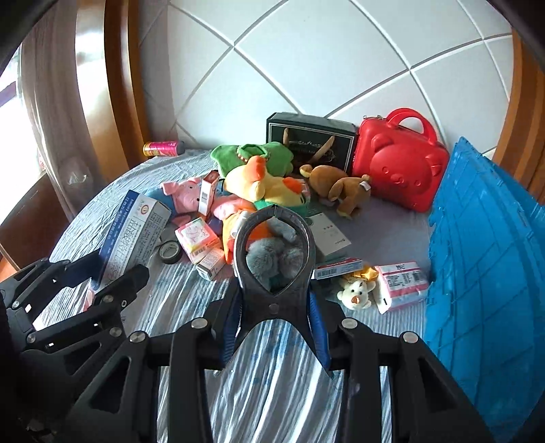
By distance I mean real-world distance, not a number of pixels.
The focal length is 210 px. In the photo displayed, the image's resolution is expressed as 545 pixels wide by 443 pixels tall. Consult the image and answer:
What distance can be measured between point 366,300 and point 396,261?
6.45 inches

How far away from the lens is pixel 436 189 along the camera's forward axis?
0.458m

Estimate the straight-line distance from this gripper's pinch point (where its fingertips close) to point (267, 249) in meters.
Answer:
0.208

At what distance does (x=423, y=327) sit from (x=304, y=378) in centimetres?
26.0

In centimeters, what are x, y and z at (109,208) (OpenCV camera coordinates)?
(-54.4, -7.5, 54.2)

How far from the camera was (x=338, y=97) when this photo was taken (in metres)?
0.561

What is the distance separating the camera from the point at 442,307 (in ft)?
0.705

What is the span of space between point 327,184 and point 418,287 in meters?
0.320

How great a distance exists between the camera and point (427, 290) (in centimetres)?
31.6

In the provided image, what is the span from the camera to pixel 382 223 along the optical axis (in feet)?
1.699

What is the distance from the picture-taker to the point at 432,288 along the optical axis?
279 mm

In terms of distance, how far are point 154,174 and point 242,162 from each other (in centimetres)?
40.2

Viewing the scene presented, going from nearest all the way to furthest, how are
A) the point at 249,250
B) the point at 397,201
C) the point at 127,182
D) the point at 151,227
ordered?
the point at 151,227
the point at 249,250
the point at 397,201
the point at 127,182

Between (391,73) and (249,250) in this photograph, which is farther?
(391,73)

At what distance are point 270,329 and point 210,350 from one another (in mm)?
290

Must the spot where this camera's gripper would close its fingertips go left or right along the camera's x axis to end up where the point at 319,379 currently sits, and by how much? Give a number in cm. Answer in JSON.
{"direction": "right", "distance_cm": 7.3}

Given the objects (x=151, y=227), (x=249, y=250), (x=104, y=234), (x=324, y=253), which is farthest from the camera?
(x=104, y=234)

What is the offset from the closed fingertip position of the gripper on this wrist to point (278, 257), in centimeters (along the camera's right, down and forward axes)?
(1.0, 0.7, 21.8)

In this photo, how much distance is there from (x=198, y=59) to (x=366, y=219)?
80.6cm

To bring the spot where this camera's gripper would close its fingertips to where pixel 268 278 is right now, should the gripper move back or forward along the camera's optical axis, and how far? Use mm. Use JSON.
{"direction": "forward", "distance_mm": 211}

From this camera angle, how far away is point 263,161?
42.5 cm

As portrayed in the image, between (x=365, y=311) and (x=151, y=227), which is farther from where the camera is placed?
(x=365, y=311)

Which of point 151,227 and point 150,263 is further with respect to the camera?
point 150,263

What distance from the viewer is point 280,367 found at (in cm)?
27.9

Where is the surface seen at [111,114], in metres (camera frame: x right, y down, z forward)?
(-0.709, -0.513, 0.612)

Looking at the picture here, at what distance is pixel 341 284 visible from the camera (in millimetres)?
378

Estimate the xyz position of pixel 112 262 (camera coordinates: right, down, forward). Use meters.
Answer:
(-0.118, 0.023, 0.121)
